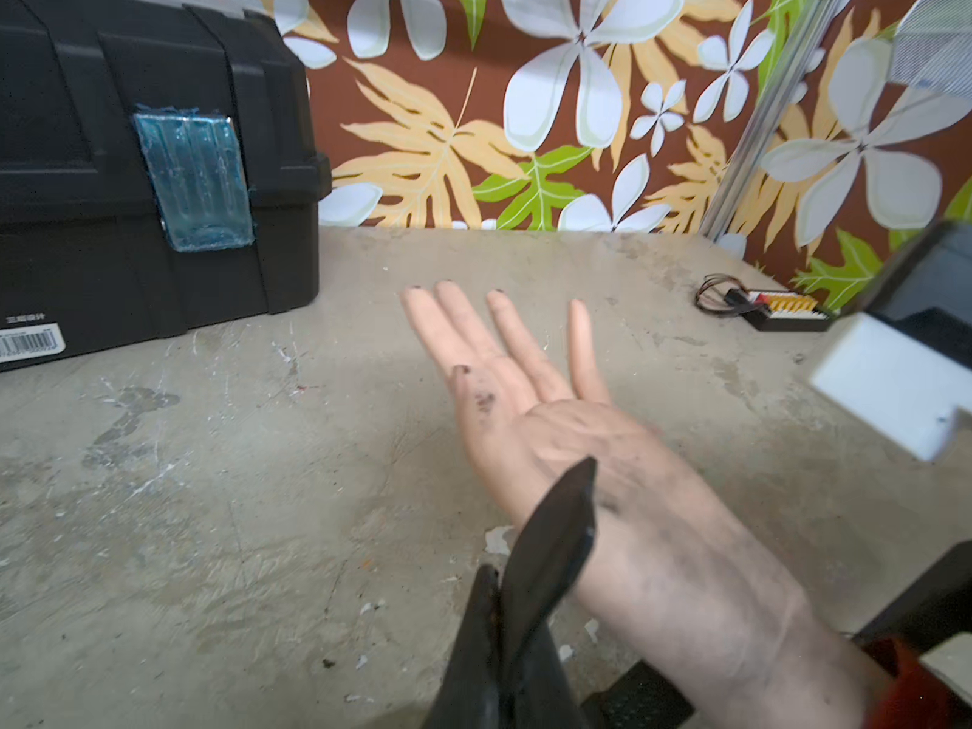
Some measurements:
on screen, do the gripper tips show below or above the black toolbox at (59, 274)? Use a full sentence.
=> In the frame, the gripper tips are below the black toolbox at (59, 274).
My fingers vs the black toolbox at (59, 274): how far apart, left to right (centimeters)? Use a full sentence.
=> In the left-right direction, the black toolbox at (59, 274) is displaced from the claw by 25 cm to the left.
